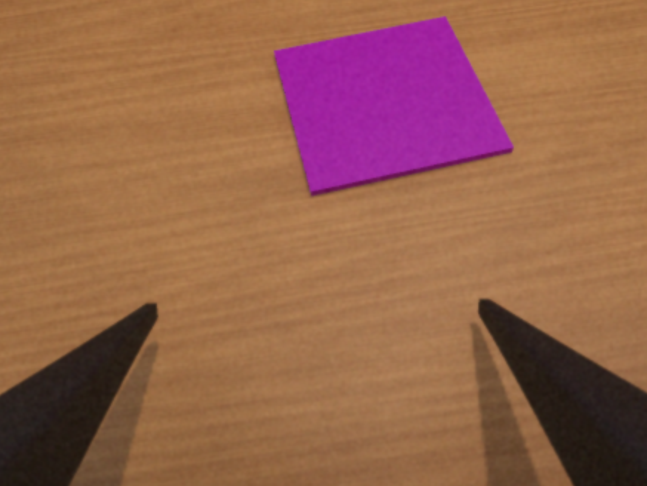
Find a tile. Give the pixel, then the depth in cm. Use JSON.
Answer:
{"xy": [387, 105], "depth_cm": 22.6}

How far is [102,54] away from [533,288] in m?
0.213

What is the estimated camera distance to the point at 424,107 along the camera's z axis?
8.81 inches

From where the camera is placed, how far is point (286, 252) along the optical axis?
0.197 meters

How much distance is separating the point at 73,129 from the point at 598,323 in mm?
215

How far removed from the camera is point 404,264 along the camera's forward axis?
0.192m

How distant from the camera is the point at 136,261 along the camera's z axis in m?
0.199

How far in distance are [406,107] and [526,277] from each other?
0.084m

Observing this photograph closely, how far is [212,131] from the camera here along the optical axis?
0.229 m

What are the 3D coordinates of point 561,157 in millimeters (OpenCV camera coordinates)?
(91, -33, 211)

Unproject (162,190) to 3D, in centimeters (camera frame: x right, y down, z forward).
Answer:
(-6.3, -2.0, 21.5)

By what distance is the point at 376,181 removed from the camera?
21.0 centimetres

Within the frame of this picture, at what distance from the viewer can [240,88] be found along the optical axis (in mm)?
240

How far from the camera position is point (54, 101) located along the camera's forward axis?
0.797 feet
